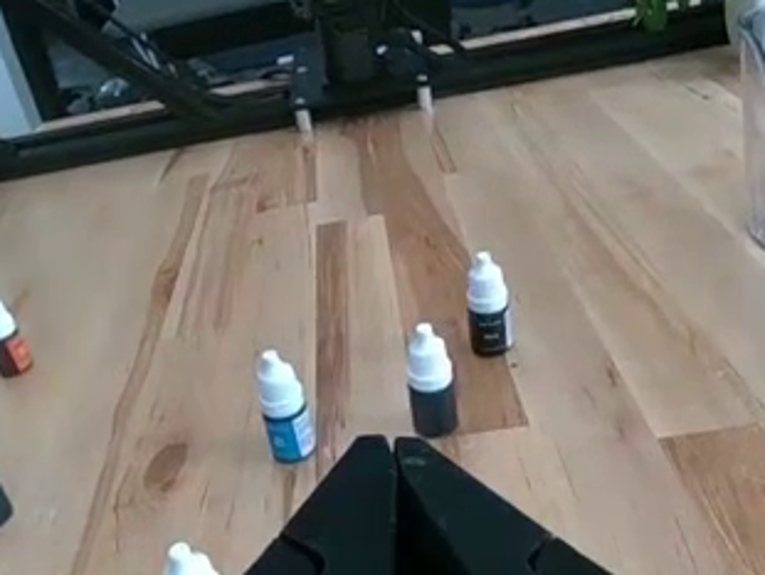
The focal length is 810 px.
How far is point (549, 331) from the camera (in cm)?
37.8
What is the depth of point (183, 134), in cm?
73.3
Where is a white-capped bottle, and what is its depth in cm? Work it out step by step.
Pixel: (285, 403)
Edge pixels: (271, 352), (298, 460)
Apparent size = √((298 - 271)² + (460 - 352)²) = 111 px
Actual size ≈ 4.7 cm
Depth = focal length × actual size / apparent size = 810 × 4.7 / 111 = 34.3 cm
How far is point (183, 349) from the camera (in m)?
0.43
